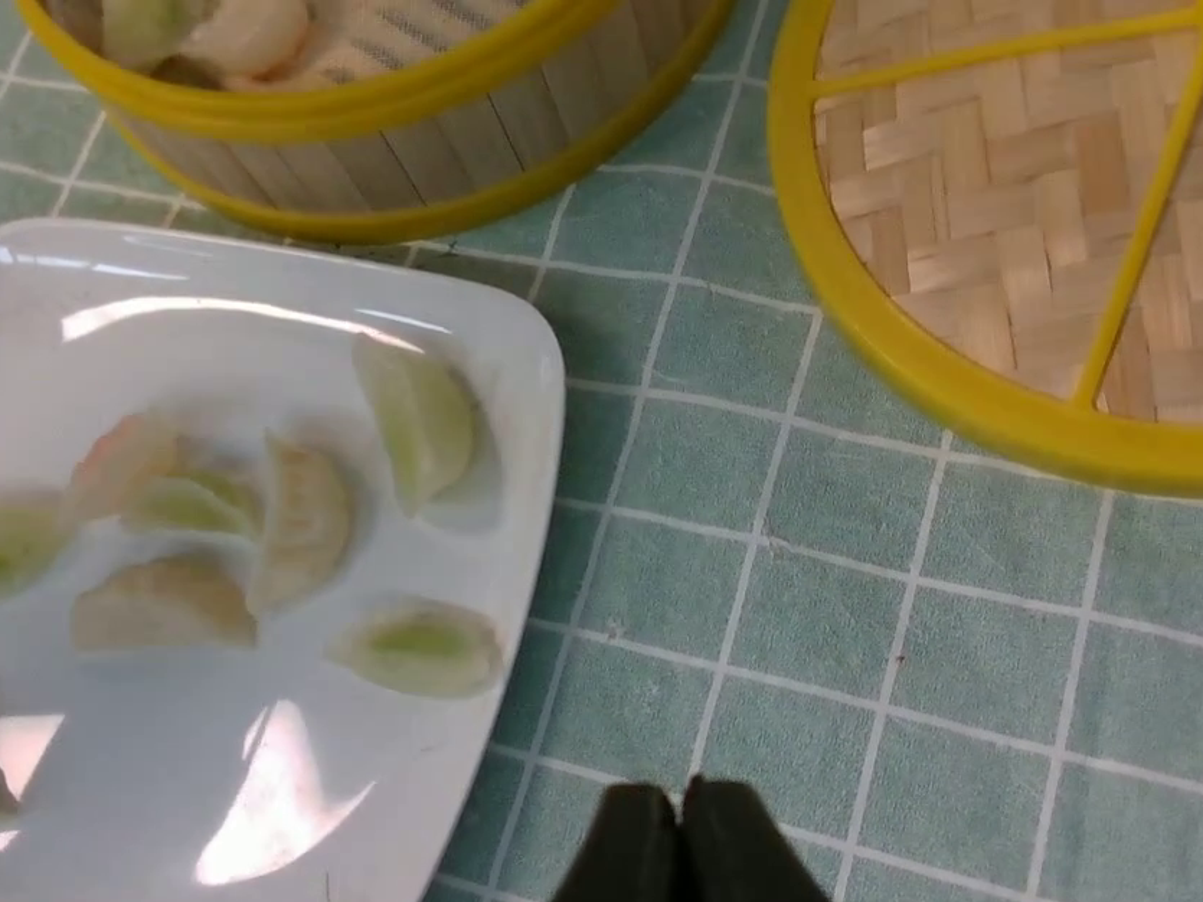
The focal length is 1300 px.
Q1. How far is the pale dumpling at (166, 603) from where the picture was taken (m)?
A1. About 0.404 m.

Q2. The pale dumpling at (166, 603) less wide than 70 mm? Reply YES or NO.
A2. YES.

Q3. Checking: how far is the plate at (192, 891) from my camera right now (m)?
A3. About 0.387 m.

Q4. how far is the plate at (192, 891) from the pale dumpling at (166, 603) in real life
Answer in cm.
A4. About 8.7 cm.

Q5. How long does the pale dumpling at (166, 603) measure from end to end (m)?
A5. About 0.053 m.

